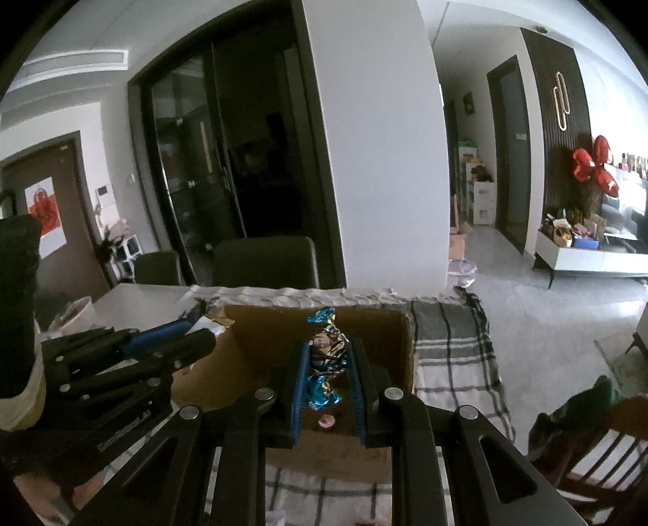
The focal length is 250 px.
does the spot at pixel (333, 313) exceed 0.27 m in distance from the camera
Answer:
Nope
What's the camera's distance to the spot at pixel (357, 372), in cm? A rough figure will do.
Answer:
The spot at pixel (357, 372) lies at roughly 9 cm from the camera.
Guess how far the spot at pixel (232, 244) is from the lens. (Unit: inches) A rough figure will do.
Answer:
The spot at pixel (232, 244) sits 29 in from the camera.
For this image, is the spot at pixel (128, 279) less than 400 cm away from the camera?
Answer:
Yep
